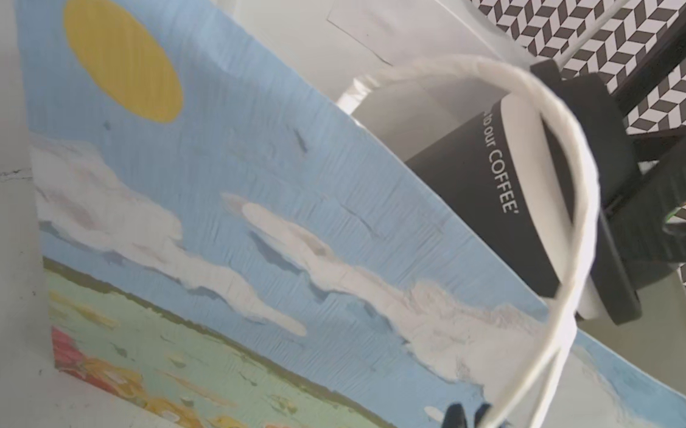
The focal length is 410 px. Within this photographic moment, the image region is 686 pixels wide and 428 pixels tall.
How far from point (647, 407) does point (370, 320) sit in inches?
3.49

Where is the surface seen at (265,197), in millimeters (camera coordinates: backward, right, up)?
(-109, -17, 4)

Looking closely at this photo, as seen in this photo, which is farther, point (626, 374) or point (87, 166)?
point (87, 166)

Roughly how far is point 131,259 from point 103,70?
7.3cm

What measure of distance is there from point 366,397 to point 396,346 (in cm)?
4.5

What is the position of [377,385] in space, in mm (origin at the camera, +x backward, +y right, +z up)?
(-155, 14, -59)

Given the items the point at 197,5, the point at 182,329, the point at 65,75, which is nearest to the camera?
the point at 197,5

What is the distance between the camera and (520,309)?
98mm

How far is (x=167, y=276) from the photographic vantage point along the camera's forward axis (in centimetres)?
15.8

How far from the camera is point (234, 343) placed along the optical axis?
17.7 centimetres

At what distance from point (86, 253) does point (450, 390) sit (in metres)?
0.13

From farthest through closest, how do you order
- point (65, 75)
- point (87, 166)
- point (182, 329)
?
point (182, 329)
point (87, 166)
point (65, 75)

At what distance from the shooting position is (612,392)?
10.9 cm

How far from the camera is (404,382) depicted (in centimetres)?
14.6

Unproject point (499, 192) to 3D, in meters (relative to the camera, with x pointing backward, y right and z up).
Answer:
(-0.111, 0.046, 0.006)

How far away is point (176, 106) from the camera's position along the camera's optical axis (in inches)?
3.93

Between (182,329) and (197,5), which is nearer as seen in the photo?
(197,5)

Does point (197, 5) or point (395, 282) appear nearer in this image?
point (197, 5)

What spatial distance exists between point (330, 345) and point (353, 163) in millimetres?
79

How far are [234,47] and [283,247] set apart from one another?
0.174ft

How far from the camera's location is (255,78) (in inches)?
3.39

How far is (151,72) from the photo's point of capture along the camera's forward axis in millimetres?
96

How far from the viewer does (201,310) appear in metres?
0.17
